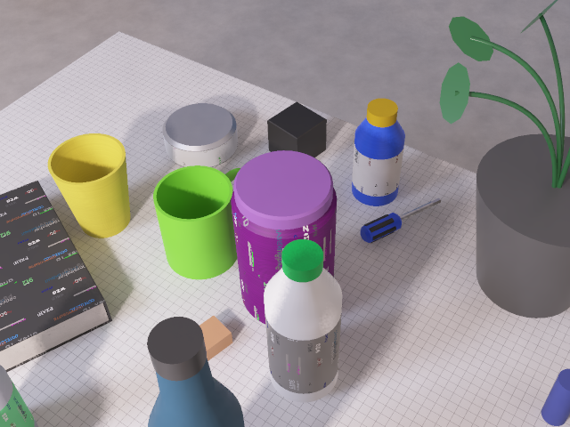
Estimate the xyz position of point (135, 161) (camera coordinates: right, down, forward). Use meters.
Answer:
(-0.173, -0.060, 0.820)

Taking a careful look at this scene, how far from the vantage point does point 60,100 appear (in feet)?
2.96

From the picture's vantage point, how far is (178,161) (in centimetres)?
80.3

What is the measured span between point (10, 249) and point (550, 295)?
507 mm

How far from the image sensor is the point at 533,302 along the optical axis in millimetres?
633

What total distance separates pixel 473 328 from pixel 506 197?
134 mm

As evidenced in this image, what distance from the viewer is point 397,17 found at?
7.358 feet

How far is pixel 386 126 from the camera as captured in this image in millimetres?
695

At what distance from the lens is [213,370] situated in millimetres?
627

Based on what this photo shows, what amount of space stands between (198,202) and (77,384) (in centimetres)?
21.2

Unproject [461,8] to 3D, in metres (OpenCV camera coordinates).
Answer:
(0.568, -0.659, 2.270)

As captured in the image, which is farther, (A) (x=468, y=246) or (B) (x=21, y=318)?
(A) (x=468, y=246)

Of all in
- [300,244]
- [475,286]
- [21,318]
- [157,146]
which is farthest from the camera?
[157,146]

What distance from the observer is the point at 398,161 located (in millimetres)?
725

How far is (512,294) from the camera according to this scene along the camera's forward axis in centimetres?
63.6

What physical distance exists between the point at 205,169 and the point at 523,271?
1.006 ft

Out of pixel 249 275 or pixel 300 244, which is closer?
pixel 300 244
